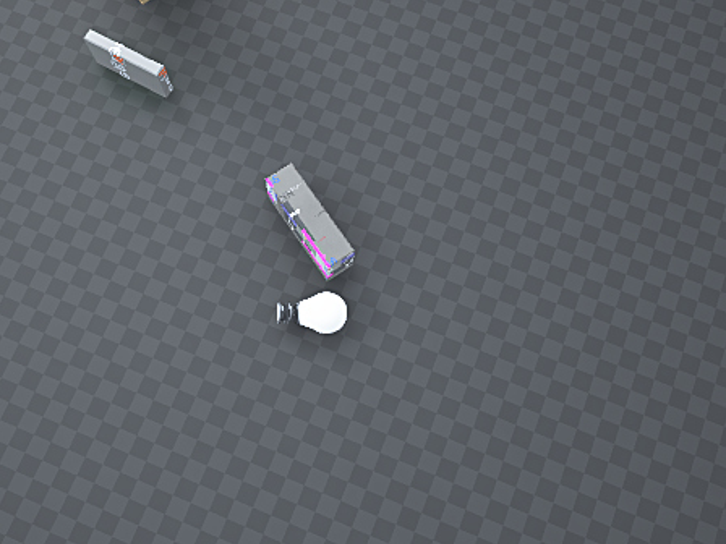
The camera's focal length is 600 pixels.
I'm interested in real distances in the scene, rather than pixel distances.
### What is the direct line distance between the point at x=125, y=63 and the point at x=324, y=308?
21.4 centimeters

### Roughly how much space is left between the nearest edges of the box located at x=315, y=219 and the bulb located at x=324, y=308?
1.1 centimeters

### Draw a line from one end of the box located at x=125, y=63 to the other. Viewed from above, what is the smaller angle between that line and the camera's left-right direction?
28 deg

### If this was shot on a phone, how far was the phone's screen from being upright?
73 deg

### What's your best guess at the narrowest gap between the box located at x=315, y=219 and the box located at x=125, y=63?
10.3 centimeters

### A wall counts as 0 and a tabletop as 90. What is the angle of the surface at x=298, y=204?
89 deg

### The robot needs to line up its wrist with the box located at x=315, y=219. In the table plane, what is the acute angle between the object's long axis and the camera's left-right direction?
55 deg

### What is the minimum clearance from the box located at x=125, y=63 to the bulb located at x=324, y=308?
16.9 centimeters

